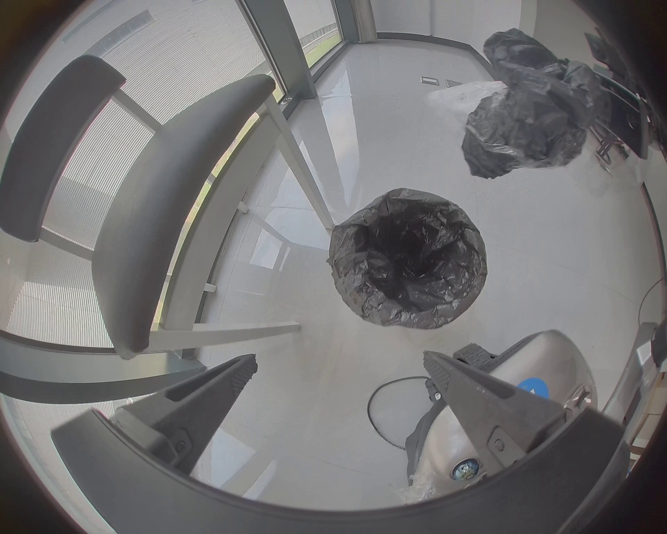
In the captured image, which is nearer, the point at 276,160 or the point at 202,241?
the point at 202,241

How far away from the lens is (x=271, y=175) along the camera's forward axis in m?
0.695

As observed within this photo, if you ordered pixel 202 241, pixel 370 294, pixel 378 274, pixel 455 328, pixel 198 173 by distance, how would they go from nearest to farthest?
pixel 198 173 → pixel 202 241 → pixel 370 294 → pixel 378 274 → pixel 455 328

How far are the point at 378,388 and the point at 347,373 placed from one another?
0.094m

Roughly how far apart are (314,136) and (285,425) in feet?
3.721

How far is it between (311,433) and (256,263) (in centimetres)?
58.2

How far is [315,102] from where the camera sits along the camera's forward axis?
808 mm

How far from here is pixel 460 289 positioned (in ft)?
0.835

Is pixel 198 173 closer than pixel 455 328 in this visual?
Yes

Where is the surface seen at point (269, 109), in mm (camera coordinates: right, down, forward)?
(-89, -223, 194)

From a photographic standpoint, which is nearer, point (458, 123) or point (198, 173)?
point (198, 173)

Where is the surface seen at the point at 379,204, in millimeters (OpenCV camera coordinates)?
(78, -105, 286)

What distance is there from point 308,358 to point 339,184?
0.584 metres

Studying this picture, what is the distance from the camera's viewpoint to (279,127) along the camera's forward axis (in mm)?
227

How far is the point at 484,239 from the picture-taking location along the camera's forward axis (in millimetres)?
460

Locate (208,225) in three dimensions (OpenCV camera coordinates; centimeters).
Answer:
(-13.5, -4.6, 17.0)

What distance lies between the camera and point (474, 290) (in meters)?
0.226

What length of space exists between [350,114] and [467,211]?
70.7 cm

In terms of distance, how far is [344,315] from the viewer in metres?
0.497

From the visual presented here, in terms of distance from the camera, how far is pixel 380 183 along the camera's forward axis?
1.905ft

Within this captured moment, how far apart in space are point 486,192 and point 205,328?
85.1 cm

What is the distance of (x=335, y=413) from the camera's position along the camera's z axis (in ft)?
1.402

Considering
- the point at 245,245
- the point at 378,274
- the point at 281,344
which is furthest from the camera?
the point at 245,245
